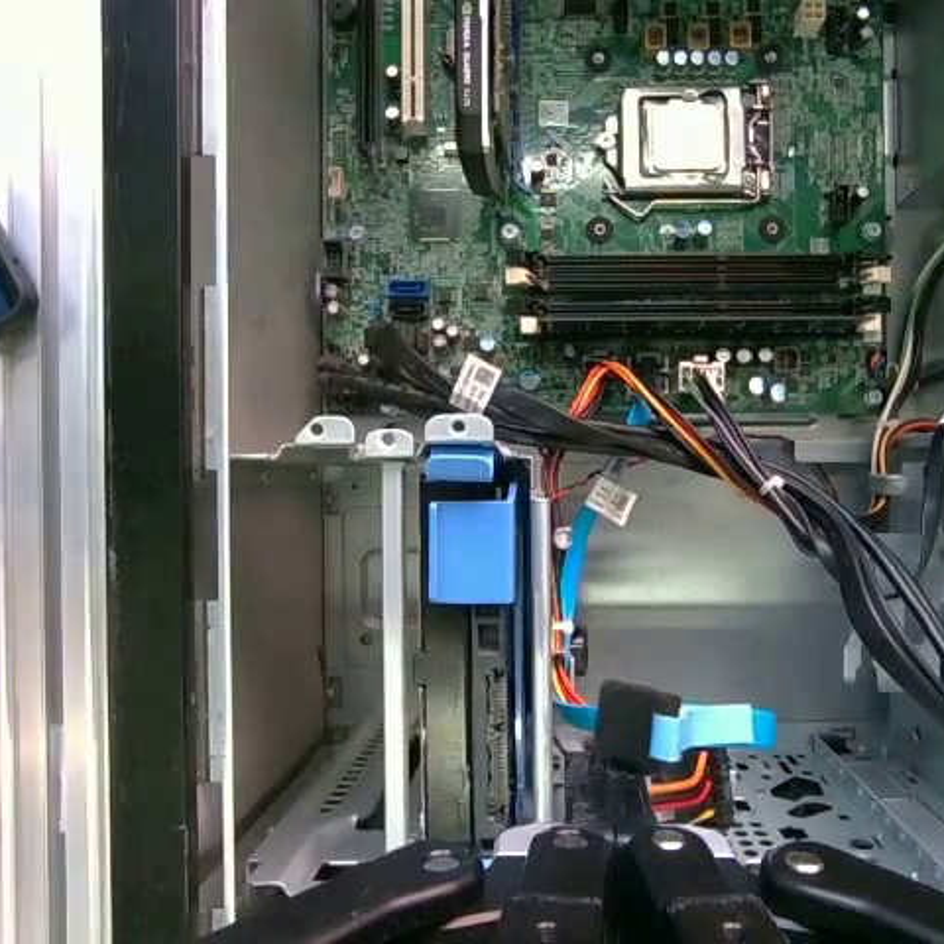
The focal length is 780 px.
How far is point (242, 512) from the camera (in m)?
0.257
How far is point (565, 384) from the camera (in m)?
0.336
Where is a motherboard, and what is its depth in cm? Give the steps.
Location: (571, 185)
Opposite edges: (323, 210), (885, 210)
Size in pixels = 885 - 323 = 562 px
Actual size ≈ 24.4 cm
Distance from the camera = focal length × actual size / size in pixels = 780 × 24.4 / 562 = 33.9 cm
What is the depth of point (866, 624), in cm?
23.8
